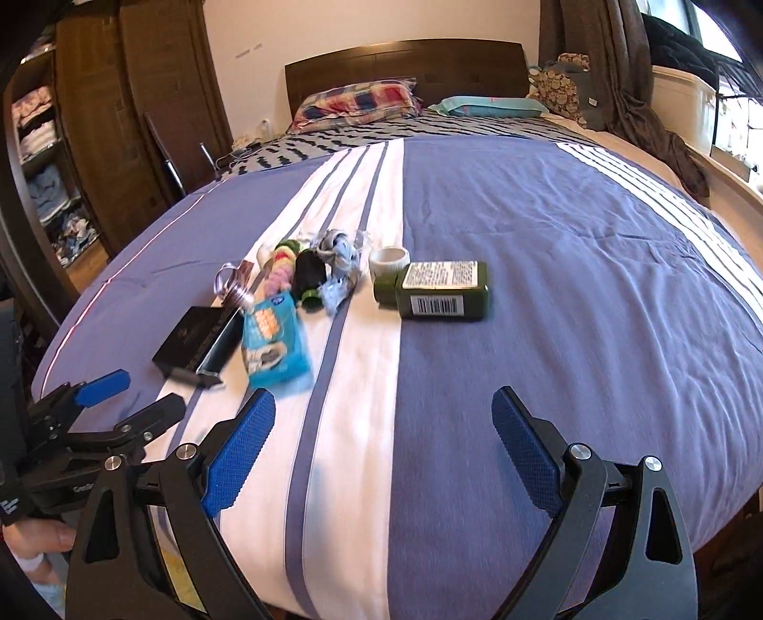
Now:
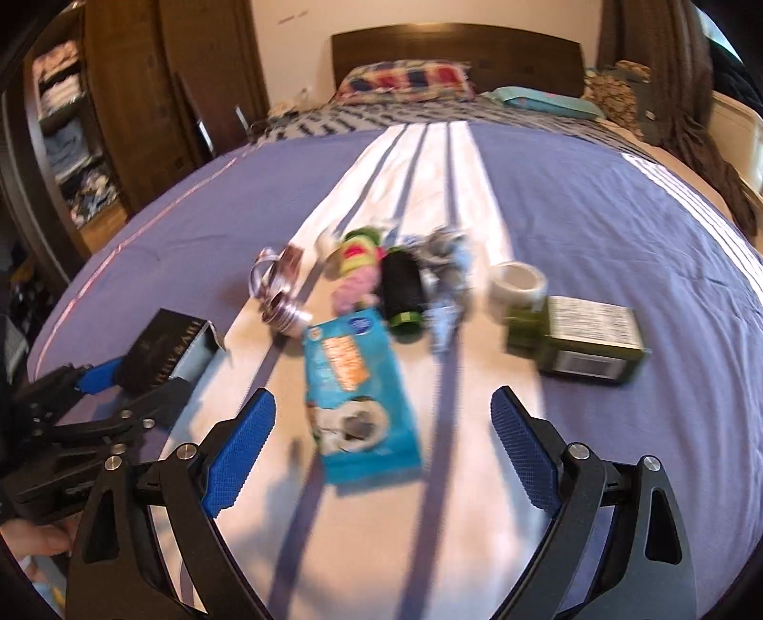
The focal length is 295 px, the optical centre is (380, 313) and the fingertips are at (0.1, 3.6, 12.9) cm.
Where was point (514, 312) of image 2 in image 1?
[381, 278]
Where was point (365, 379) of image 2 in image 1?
[276, 331]
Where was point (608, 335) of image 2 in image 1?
[453, 281]
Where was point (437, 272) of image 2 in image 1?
[330, 261]
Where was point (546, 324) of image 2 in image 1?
[399, 280]
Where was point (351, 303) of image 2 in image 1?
[274, 289]
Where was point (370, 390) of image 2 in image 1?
[279, 336]
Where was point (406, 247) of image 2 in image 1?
[312, 248]
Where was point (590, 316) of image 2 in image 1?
[440, 270]
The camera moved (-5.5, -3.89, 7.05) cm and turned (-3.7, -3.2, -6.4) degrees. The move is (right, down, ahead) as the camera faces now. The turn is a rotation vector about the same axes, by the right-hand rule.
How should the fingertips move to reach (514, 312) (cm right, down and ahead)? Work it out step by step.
Match in image 1: (381, 278)
Lens distortion: too large to triangulate
Depth by eye: about 14.6 cm
Right of the camera: about 7.2 cm
Down from the camera: about -0.1 cm
From the fingertips = (right, down, depth) - fingertips = (7.2, -0.1, 14.6) - (0.1, 3.6, 12.9) = (7.1, -3.7, 1.7) cm
If I closed now, would that point be between the fingertips? no
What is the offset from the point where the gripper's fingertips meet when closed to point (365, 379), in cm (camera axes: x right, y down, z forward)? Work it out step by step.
Match in image 1: (276, 331)
Lens distortion: small
With the camera's turn undone = (276, 331) rotated by (3.7, 3.2, 6.4) degrees = (294, 301)
Parallax in y = 301 - 379 = -78 px
Pixels from centre = 301 - 313 = -12 px
Depth = (focal length * move down - pixels from centre * move ahead) / parallax = (295 * (-3.89) - (-12) * 7.05) / (-78) = (-1147.55 - (-84.6)) / (-78) = -1062.95 / (-78) = 13.6 cm
Right of the camera = (x - centre x) * depth / focal length = (365 - 380) * 13.6 / 295 = -0.7 cm
Down from the camera = (y - centre y) * depth / focal length = (379 - 313) * 13.6 / 295 = 3.0 cm
From the fingertips = (right, down, depth) - fingertips = (-0.7, 3.0, 13.6) - (0.1, 3.6, 12.9) = (-0.8, -0.6, 0.7) cm
If I closed now, would that point be between the fingertips? maybe
